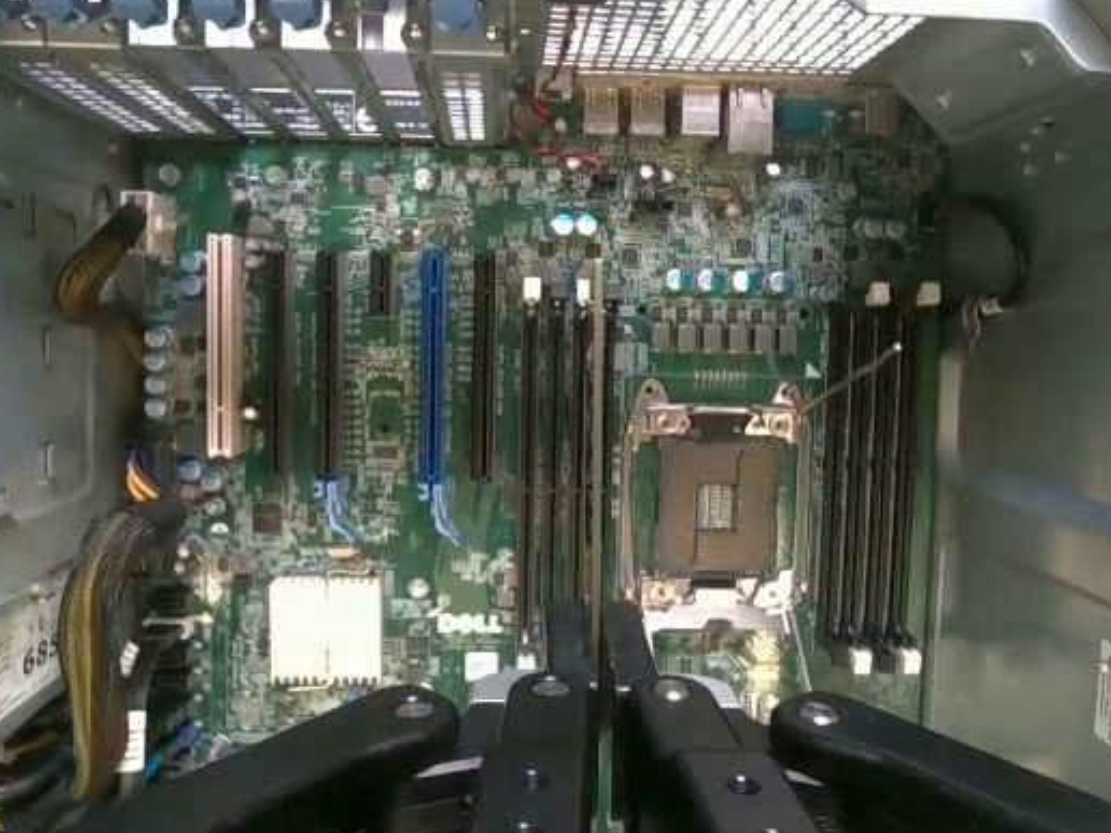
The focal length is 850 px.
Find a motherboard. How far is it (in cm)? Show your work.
Pixel: (461, 390)
Edges: (143, 442), (928, 405)
Size in the image = √((928 - 143)² + (442 - 405)²) = 786 px
True size ≈ 31.9 cm
Depth = focal length · true size / size in the image = 850 · 31.9 / 786 = 34.5 cm
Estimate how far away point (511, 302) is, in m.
0.341
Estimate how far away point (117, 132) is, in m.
0.323
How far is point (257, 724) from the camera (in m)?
0.346
